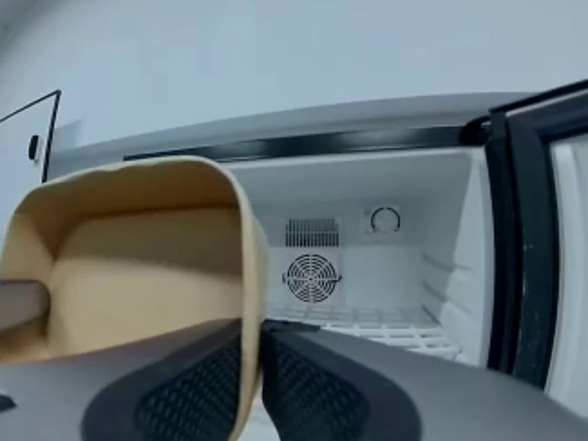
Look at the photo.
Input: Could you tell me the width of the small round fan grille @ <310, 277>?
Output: Probably around 82 millimetres.
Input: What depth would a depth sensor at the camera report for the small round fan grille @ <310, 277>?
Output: 439 millimetres or so.
